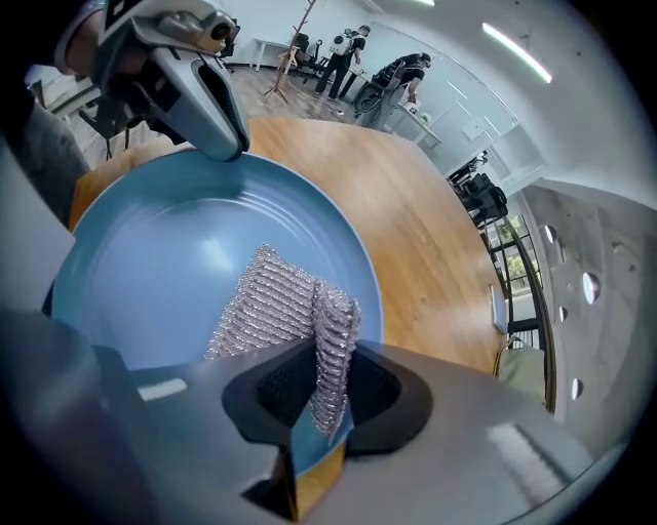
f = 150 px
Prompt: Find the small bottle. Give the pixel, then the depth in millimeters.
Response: I can't tell, because I don't see any small bottle.

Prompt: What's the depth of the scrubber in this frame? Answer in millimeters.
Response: From the viewpoint of this photo, the scrubber is 115 mm away.

